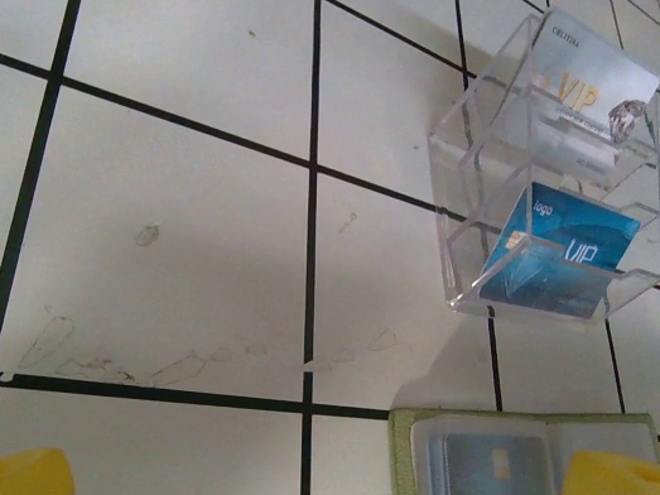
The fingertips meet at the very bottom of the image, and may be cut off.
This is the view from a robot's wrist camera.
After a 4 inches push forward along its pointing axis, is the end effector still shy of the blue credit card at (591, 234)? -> yep
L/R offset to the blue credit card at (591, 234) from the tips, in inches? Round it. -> right 5 inches
